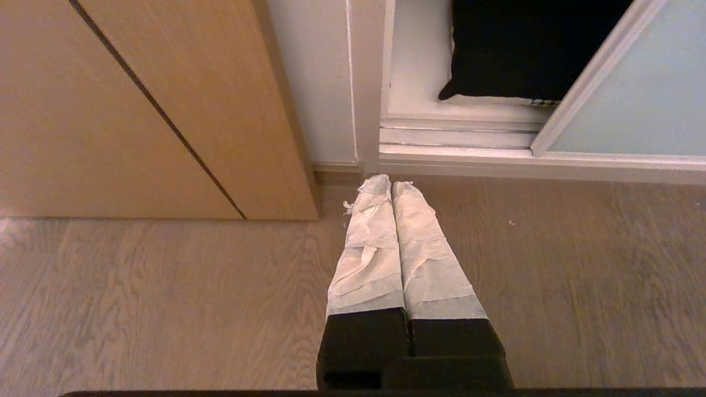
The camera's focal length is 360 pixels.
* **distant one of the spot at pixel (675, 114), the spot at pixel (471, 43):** the spot at pixel (471, 43)
